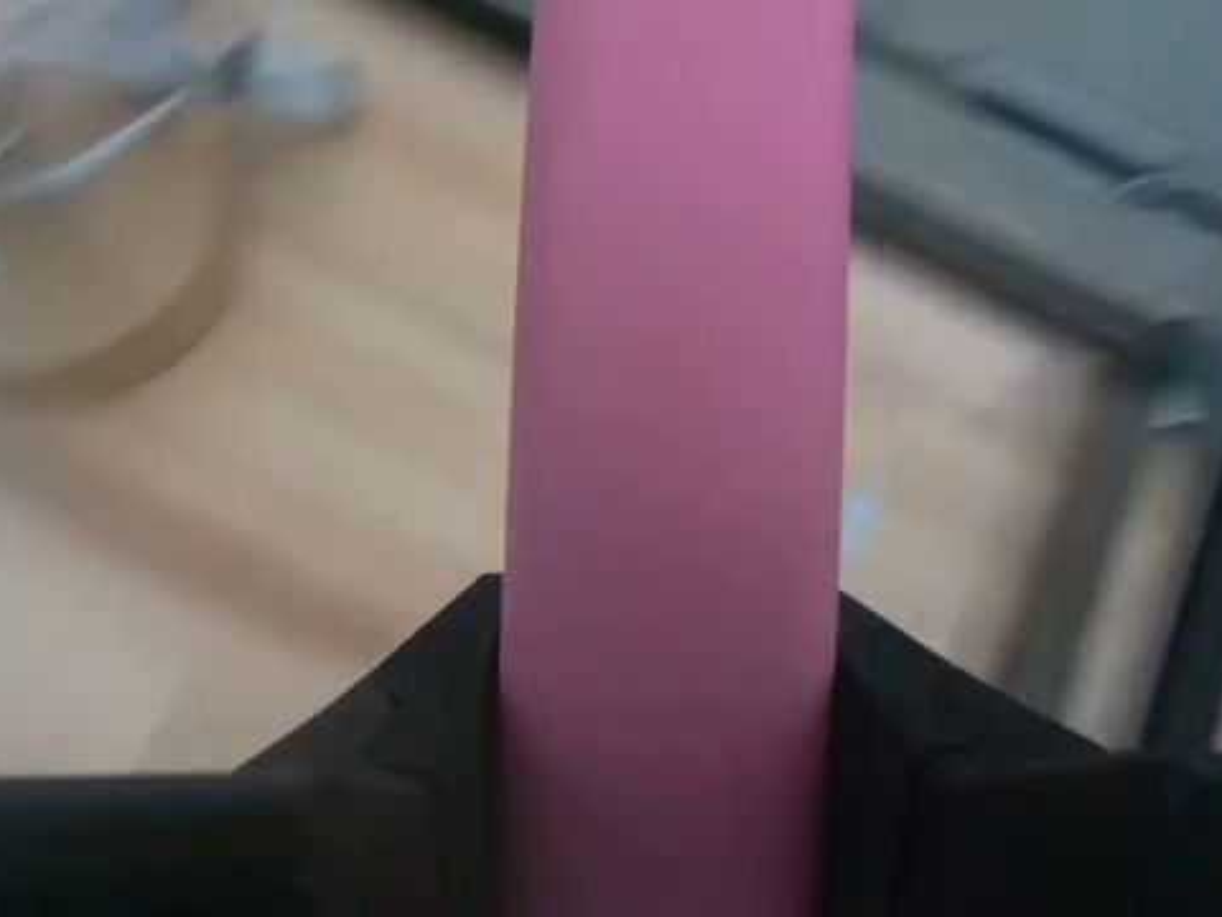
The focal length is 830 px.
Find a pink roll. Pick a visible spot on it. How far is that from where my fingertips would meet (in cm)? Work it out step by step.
Where the fingertips would meet: at (630, 606), depth ≈ 10.9 cm
Pink roll: at (678, 378), depth ≈ 7.2 cm
Ahead = object depth - fingertip depth = 7.2 - 10.9 = -3.7 cm
Right of the fingertips ≈ 0.1 cm
Down from the fingertips ≈ -2.6 cm
Total distance = sqrt(ahead^2 + right^2 + down^2) = sqrt((-3.7)^2 + 0.1^2 + (-2.6)^2) = 4.5 cm
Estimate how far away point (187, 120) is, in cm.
34.4
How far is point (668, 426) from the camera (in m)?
0.071
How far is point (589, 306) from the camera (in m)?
0.073
